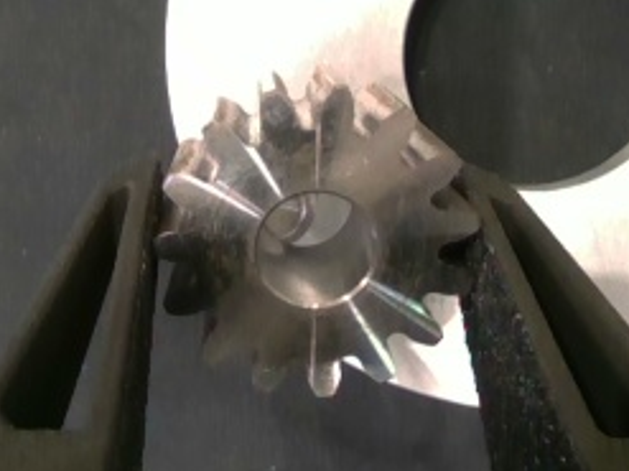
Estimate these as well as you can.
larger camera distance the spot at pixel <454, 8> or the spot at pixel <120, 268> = spot at pixel <454, 8>
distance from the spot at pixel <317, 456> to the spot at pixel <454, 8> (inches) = 3.8
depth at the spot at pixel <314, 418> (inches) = 6.9
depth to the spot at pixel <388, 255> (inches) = 4.2
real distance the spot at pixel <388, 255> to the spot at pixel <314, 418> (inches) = 3.1
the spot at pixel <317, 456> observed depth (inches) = 7.0
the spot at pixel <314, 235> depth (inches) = 4.2
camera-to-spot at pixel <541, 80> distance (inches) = 6.2
